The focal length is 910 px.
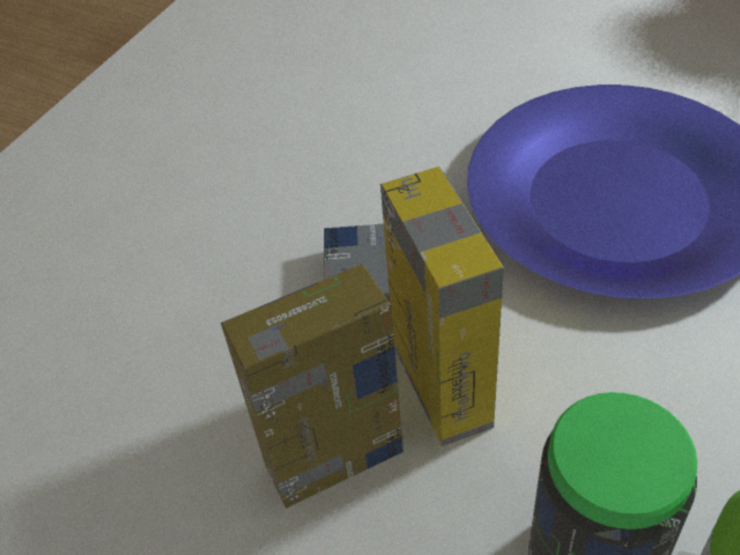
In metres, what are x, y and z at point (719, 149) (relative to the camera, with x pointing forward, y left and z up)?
(0.804, -0.309, 0.113)

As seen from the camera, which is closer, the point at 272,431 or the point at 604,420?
the point at 604,420

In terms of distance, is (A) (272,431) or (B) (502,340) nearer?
(A) (272,431)

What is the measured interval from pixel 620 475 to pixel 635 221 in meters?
0.35

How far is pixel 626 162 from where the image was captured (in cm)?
81.6

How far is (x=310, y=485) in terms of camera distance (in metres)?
0.61

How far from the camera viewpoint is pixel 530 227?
2.518ft

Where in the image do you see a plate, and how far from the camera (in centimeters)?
[613,190], 79.4 centimeters

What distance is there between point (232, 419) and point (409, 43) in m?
0.48

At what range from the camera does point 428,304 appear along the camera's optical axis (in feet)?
1.80

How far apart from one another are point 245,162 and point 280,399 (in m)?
0.38

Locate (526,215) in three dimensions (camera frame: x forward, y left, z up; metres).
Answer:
(0.778, -0.134, 0.053)

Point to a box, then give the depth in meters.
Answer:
[319,382], 0.538 meters

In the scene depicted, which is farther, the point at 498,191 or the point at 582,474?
the point at 498,191

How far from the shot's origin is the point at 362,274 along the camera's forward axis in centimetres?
53.5

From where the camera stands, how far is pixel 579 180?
2.641ft

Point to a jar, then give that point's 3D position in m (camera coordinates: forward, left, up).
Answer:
[614,480], at (0.468, -0.126, -0.104)

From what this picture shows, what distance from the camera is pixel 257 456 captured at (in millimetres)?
650

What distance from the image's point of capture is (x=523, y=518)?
0.60 m

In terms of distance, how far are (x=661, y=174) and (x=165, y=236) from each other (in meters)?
0.44
